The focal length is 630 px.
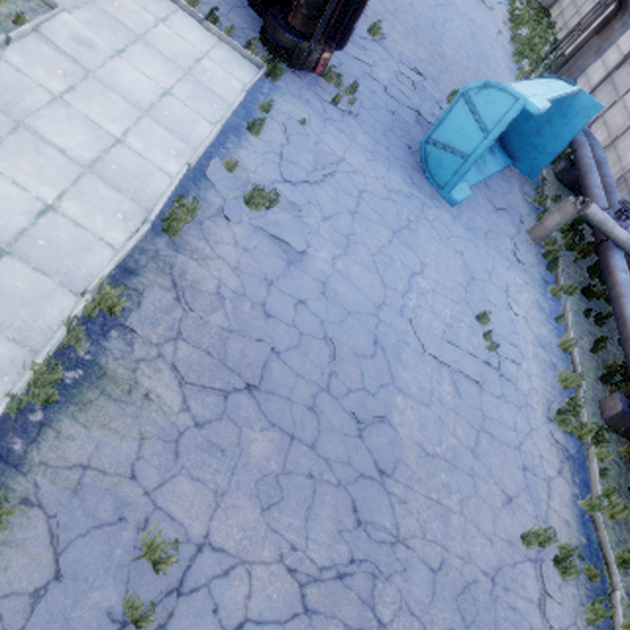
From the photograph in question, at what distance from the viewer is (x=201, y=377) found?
7558 millimetres

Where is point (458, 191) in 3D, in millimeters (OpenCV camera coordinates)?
(3468, -2998, 15378)

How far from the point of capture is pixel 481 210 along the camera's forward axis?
632 inches

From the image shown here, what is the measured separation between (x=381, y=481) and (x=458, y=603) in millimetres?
1758

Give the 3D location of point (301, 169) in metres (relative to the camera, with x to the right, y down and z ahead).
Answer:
(-0.27, -2.74, 11.92)

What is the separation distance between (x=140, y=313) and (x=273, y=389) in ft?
6.51

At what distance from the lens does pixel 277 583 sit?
6644mm

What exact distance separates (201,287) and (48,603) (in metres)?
4.41

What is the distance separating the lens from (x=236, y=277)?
9.09 meters

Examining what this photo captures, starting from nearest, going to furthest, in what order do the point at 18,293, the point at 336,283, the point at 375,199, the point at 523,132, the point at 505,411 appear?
the point at 18,293
the point at 336,283
the point at 505,411
the point at 375,199
the point at 523,132

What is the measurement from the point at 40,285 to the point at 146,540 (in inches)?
122

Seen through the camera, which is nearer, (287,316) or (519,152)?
(287,316)

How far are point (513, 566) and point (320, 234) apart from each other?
6062 mm

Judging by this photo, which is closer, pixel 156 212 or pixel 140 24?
pixel 156 212

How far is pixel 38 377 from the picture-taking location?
6144mm

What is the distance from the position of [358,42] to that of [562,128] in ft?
21.2

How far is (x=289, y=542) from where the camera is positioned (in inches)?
277

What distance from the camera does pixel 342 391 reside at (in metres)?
9.01

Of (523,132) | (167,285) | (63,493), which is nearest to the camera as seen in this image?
(63,493)

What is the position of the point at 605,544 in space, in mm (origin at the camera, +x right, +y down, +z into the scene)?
(4807, 3813, 10475)

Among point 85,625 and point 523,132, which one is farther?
point 523,132

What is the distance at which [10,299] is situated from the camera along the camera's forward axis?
673cm

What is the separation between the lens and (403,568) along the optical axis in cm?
778
